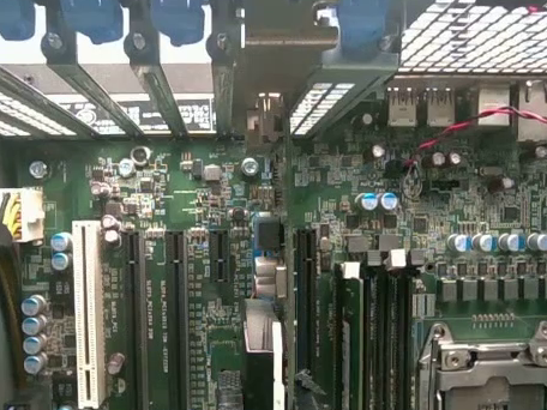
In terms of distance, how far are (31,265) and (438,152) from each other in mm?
199

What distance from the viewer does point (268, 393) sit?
11.8 centimetres

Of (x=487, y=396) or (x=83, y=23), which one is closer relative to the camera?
(x=83, y=23)

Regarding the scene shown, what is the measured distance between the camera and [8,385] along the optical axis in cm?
20.9

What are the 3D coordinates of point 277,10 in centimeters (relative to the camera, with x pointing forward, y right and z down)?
(11.4, 0.1, -4.5)

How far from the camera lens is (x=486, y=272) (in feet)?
0.78

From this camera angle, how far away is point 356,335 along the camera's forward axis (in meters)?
0.21

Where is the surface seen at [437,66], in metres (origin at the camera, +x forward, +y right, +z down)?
(0.192, 0.064, -0.054)

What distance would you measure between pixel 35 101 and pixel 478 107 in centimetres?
17.7

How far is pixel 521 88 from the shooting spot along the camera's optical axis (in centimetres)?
21.2

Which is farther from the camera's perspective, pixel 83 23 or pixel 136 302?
pixel 136 302

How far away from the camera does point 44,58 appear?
0.383ft

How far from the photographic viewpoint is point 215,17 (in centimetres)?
11.6

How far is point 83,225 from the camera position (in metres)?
0.21

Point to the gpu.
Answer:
(263, 379)

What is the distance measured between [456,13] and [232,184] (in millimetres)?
120

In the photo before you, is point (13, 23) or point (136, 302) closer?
point (13, 23)

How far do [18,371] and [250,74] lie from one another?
0.588 feet
